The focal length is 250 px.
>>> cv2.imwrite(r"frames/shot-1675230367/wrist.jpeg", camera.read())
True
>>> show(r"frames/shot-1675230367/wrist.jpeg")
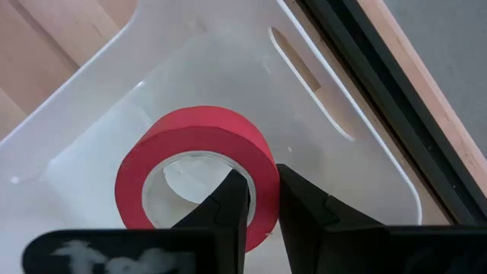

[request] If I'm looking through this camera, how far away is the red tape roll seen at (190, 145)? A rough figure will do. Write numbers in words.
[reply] nine centimetres
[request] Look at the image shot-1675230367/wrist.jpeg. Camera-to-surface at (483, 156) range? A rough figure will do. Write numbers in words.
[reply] fifteen centimetres
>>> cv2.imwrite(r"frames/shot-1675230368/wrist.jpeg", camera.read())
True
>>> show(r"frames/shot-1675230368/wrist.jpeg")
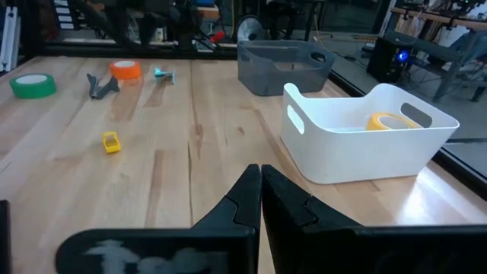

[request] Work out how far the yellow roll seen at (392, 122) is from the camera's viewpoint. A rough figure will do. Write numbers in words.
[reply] thirty-five centimetres
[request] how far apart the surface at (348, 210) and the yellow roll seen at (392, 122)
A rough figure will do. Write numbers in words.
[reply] sixteen centimetres
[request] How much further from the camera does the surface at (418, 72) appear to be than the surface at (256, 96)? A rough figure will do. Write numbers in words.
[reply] two hundred seventy-seven centimetres
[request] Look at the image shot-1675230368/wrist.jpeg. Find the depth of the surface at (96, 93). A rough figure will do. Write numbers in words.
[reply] forty-five centimetres
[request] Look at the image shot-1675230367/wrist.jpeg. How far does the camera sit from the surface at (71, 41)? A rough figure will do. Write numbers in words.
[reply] fifteen centimetres
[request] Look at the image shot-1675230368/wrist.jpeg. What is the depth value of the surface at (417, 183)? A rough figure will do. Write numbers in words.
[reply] thirty-two centimetres
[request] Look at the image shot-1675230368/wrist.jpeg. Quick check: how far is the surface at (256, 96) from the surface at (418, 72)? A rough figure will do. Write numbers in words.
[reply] three hundred seventy-one centimetres
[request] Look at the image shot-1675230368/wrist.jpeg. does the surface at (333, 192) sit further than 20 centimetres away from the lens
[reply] yes
